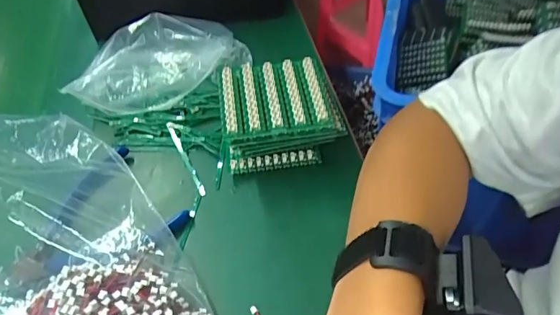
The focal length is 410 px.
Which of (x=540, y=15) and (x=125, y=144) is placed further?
(x=540, y=15)

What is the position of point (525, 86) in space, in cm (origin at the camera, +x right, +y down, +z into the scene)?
(16.1, -4.7, 27.1)

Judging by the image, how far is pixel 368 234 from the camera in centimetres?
24.9

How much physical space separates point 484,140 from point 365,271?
13.9 cm

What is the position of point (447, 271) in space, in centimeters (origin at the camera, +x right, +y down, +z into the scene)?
(9.4, 6.4, 23.3)

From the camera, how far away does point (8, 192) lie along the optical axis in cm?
26.2

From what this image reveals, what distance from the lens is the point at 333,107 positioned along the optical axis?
1.219ft

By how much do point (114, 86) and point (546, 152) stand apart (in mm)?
391

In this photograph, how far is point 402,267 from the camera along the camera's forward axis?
0.221m

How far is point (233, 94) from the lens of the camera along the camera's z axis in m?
0.351

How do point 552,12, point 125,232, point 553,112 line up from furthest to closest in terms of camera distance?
point 552,12 → point 125,232 → point 553,112

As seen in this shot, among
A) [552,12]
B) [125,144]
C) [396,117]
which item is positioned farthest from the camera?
[552,12]

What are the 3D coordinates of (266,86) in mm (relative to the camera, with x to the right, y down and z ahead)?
(-12, -61, 359)

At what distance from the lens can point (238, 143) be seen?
33.5cm

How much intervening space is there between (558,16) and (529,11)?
4.8 centimetres

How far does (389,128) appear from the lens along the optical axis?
0.355 meters

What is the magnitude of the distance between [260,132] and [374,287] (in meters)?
0.156

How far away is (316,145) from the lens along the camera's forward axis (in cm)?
36.5

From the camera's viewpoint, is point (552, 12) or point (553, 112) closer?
point (553, 112)

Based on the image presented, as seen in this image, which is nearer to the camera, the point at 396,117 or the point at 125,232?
the point at 125,232

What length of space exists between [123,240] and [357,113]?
657mm

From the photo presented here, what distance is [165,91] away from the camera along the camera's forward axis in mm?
425

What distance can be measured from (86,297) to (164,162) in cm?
15.2
